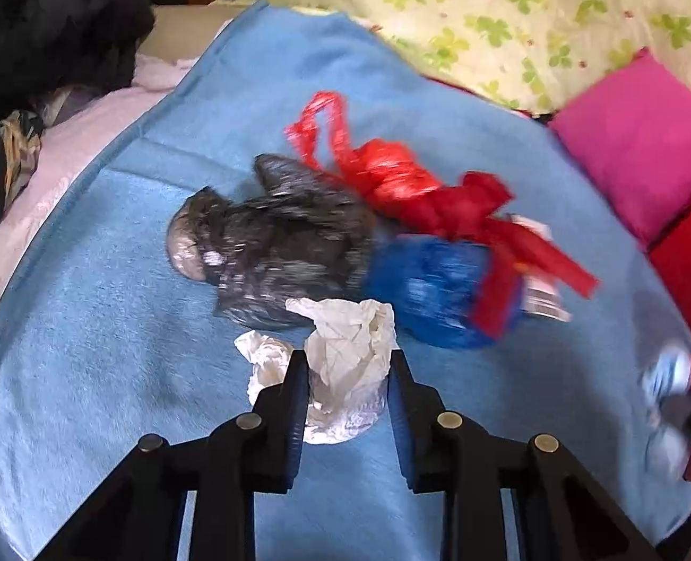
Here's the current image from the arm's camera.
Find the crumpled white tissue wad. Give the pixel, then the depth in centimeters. (347, 353), 11.3 cm
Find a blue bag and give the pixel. (440, 295)
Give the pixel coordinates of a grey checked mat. Not in view.
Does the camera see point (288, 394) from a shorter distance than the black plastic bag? Yes.
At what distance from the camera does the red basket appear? No red basket visible.
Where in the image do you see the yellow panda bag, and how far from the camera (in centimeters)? Not visible.
